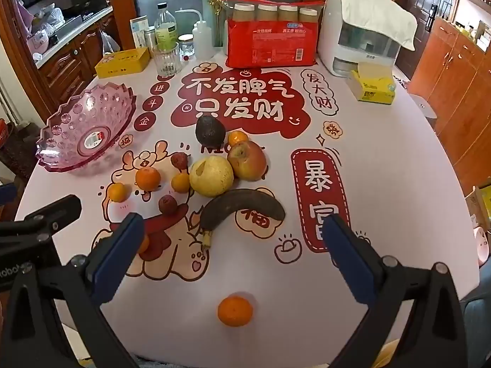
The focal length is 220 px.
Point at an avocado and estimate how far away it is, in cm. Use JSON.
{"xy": [210, 130], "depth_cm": 39.3}
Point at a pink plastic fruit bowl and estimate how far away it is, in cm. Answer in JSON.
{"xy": [86, 125], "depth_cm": 46.6}
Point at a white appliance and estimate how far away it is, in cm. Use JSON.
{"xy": [365, 26], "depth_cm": 42.9}
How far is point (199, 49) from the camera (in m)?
0.638
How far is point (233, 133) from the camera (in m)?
0.406
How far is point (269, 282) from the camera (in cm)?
27.2
